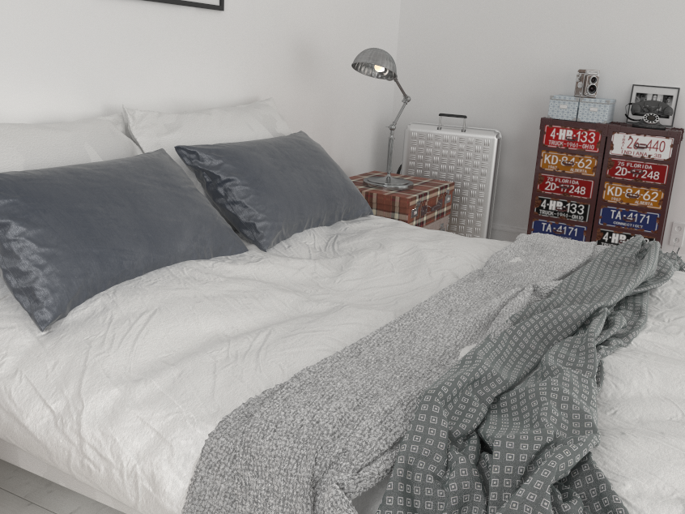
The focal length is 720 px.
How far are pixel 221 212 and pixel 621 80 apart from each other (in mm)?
2725

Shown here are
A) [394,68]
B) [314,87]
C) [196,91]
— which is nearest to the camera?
[196,91]

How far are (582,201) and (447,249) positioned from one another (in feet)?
6.17

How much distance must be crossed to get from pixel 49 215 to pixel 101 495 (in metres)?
0.69

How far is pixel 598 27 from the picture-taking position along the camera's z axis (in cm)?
413

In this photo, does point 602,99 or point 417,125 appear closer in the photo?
point 602,99

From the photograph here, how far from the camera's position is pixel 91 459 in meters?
1.48

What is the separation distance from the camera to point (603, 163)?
4.01 m

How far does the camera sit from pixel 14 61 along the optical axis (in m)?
2.29

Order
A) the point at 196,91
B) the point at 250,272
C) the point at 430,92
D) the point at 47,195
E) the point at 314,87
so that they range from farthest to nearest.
1. the point at 430,92
2. the point at 314,87
3. the point at 196,91
4. the point at 250,272
5. the point at 47,195

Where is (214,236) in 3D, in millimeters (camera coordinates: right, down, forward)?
(-395, -64, 2228)

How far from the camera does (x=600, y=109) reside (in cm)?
396

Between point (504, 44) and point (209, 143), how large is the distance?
244 cm

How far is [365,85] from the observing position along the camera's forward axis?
444cm

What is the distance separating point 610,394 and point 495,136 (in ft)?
9.49

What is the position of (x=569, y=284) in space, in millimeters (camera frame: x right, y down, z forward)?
(716, 85, 2242)

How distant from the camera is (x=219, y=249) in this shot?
226cm

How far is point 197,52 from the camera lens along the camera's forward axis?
303cm

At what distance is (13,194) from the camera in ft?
5.94

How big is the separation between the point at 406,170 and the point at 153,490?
3.36 m

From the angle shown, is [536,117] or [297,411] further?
[536,117]

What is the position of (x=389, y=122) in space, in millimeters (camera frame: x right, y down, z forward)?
(315, -905, 4840)

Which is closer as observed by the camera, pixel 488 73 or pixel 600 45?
pixel 600 45
